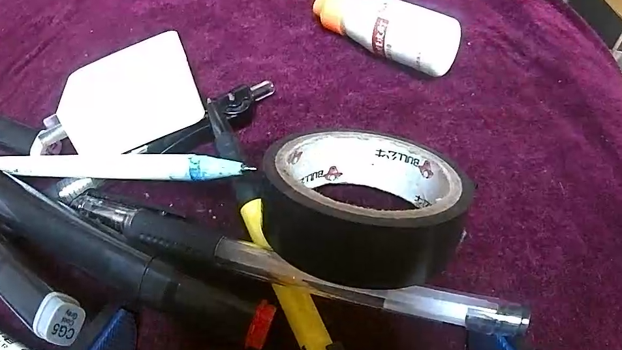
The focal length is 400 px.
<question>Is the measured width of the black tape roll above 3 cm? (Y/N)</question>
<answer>Y</answer>
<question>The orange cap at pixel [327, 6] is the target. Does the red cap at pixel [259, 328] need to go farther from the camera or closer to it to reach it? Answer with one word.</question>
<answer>farther</answer>
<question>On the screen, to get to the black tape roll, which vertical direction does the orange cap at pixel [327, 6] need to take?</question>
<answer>down</answer>
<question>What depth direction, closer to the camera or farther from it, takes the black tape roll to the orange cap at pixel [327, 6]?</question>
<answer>farther</answer>
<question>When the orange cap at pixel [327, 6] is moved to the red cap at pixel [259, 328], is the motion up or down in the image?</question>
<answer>down</answer>
